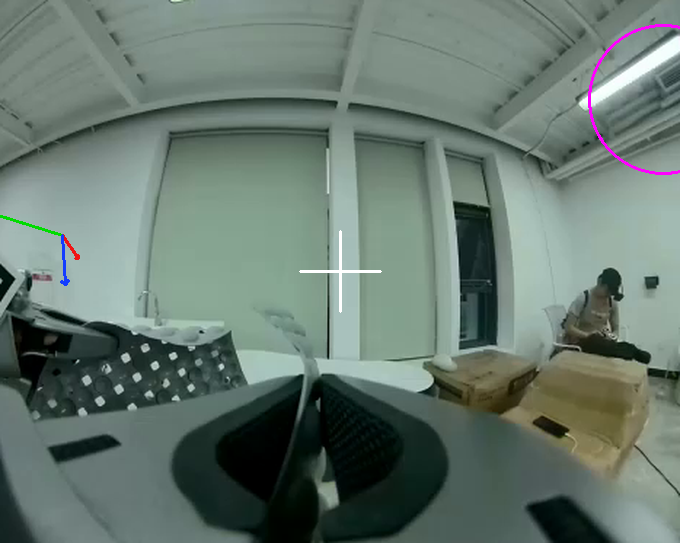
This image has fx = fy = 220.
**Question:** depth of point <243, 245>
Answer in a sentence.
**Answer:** The camera sees point <243, 245> at a depth of 5.5 feet.

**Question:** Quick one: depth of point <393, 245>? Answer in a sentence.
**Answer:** The depth of point <393, 245> is 6.4 feet.

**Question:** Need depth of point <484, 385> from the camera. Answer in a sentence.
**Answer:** The depth of point <484, 385> is 3.5 feet.

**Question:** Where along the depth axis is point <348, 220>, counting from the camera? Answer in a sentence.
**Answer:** The distance between the lens and point <348, 220> is 5.7 feet.

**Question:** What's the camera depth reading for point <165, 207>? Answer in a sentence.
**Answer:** In camera coordinates, point <165, 207> has a depth of 5.0 feet.

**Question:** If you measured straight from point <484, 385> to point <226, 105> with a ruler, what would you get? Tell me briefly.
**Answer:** Straight-line distance, point <484, 385> to point <226, 105>: 9.4 feet.

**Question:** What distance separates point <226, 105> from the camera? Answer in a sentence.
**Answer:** From the viewpoint of this photo, point <226, 105> is 5.1 feet away.

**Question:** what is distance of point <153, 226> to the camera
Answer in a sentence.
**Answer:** The distance from the camera to point <153, 226> is 4.9 feet.

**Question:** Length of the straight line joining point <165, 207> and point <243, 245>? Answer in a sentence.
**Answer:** The straight-line distance between point <165, 207> and point <243, 245> is 2.7 feet.

